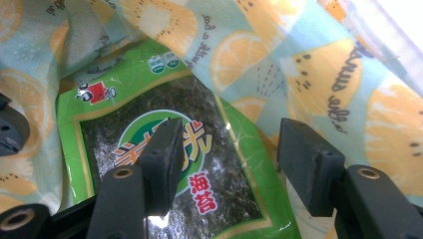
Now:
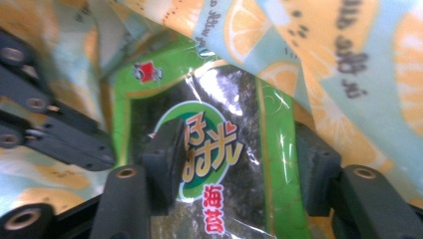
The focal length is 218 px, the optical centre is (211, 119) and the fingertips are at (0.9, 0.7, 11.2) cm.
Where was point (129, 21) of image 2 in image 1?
[109, 24]
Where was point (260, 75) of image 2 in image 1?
[233, 103]
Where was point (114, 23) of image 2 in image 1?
[91, 23]
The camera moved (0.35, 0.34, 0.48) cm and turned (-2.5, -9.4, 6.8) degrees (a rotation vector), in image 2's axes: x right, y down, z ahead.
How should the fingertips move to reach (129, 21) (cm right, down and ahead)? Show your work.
Same point in image 1: (109, 24)
Lens distortion: small
Without the rotation = (109, 24) rotated by (2.5, 9.4, -6.8) degrees = (138, 29)
Shift in x = 138 − 129 = 9 px, too small to triangulate
Depth by eye ≈ 13.5 cm
Right of the camera = (x − centre x) × depth ÷ focal length = (129 − 211) × 13.5 ÷ 218 = -5.1 cm
Down from the camera = (y − centre y) × depth ÷ focal length = (21 − 119) × 13.5 ÷ 218 = -6.1 cm
Offset = (right, down, depth) − fingertips = (-5.1, -6.1, 13.5) − (0.9, 0.7, 11.2) = (-6.0, -6.8, 2.3) cm
Would the fingertips close on that exact spot? no
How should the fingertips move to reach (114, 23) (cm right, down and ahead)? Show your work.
Same point in image 1: (91, 23)
Lens distortion: small
Without the rotation = (91, 23) rotated by (2.5, 9.4, -6.8) degrees = (122, 31)
Shift in x = 122 − 114 = 8 px, too small to triangulate
Depth by eye ≈ 13.6 cm
Right of the camera = (x − centre x) × depth ÷ focal length = (114 − 211) × 13.6 ÷ 218 = -6.1 cm
Down from the camera = (y − centre y) × depth ÷ focal length = (23 − 119) × 13.6 ÷ 218 = -6.0 cm
Offset = (right, down, depth) − fingertips = (-6.1, -6.0, 13.6) − (0.9, 0.7, 11.2) = (-7.0, -6.7, 2.4) cm
Would the fingertips close on that exact spot? no
